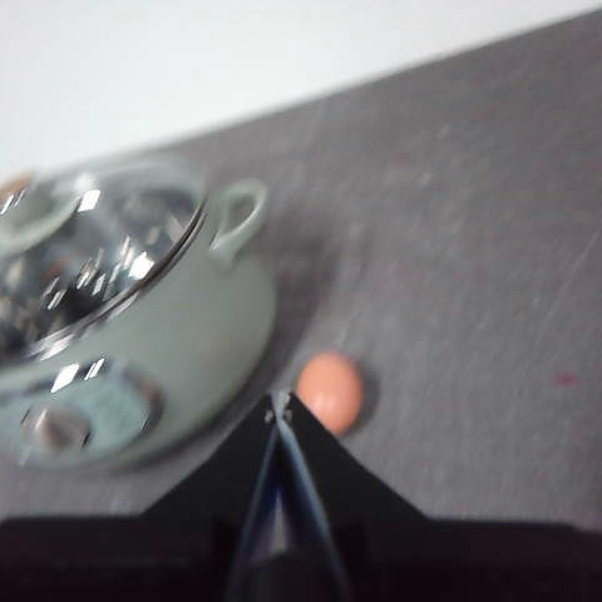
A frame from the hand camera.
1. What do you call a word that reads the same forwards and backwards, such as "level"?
A word that reads the same in both directions is called a palindrome.
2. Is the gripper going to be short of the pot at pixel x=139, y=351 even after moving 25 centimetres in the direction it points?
no
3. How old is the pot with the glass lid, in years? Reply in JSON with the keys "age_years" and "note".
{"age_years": null, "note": "The photo can't show how old the pot is."}
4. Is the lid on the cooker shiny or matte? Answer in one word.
Shiny
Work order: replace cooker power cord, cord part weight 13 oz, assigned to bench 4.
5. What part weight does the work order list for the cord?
The work order lists a cord part weight of 13 oz.
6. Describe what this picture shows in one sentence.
A blurry view from a gripper shows a pale green pot with a clear lid and a dial, next to a brownish-orange egg on a grey surface.
